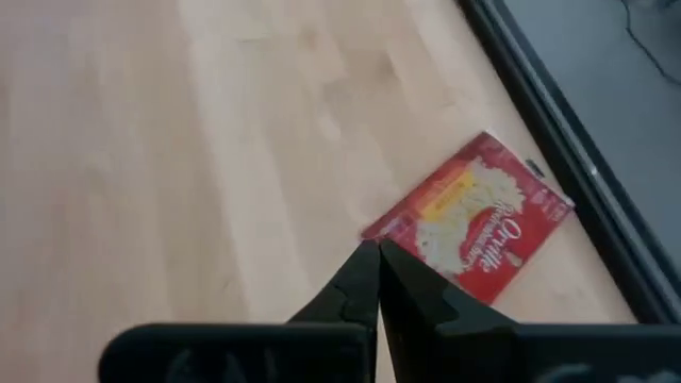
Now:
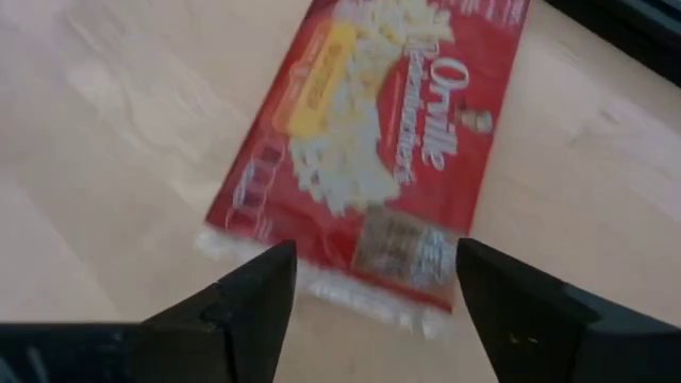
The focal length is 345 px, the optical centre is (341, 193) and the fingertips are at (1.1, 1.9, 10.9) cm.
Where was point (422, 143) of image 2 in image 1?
[483, 255]
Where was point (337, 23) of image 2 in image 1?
[466, 172]
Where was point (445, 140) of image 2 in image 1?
[494, 260]
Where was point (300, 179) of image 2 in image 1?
[417, 240]
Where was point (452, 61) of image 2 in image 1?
[515, 223]
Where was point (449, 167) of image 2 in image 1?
[490, 273]
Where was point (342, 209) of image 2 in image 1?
[432, 264]
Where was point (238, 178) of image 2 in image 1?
[387, 223]
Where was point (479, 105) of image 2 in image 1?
[518, 253]
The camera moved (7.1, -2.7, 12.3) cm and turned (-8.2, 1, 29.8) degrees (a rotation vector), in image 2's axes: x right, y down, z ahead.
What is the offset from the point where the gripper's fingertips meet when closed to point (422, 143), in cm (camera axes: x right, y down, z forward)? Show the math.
In image 1: (483, 255)
Lens distortion: small
With the camera's turn undone = (483, 255) rotated by (8.2, -1, -29.8) degrees = (476, 131)
Shift in x = 476 − 422 = 54 px
Pixels from centre = 476 − 341 = 135 px
Depth = (focal length × move right − pixels from centre × move ahead) / shift = (345 × 7.1 − 135 × 12.3) / 54 = (2449.5 − 1660.5) / 54 = 789 / 54 = 14.6 cm
Right of the camera = (x − centre x) × depth / focal length = (422 − 341) × 14.6 / 345 = 3.4 cm
Down from the camera = (y − centre y) × depth / focal length = (143 − 193) × 14.6 / 345 = -2.1 cm
Offset = (right, down, depth) − fingertips = (3.4, -2.1, 14.6) − (1.1, 1.9, 10.9) = (2.3, -4.0, 3.7) cm
Is that point where the fingertips would close? no
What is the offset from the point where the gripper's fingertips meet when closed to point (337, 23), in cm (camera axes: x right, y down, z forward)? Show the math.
In image 1: (466, 172)
Lens distortion: small
With the camera's turn undone = (466, 172) rotated by (8.2, -1, -29.8) degrees = (423, 64)
Shift in x = 423 − 337 = 86 px
Pixels from centre = 423 − 341 = 82 px
Depth = (focal length × move right − pixels from centre × move ahead) / shift = (345 × 7.1 − 82 × 12.3) / 86 = (2449.5 − 1008.6) / 86 = 1440.9 / 86 = 16.8 cm
Right of the camera = (x − centre x) × depth / focal length = (337 − 341) × 16.8 / 345 = -0.2 cm
Down from the camera = (y − centre y) × depth / focal length = (23 − 193) × 16.8 / 345 = -8.3 cm
Offset = (right, down, depth) − fingertips = (-0.2, -8.3, 16.8) − (1.1, 1.9, 10.9) = (-1.3, -10.2, 5.9) cm
Is that point where the fingertips would close? no
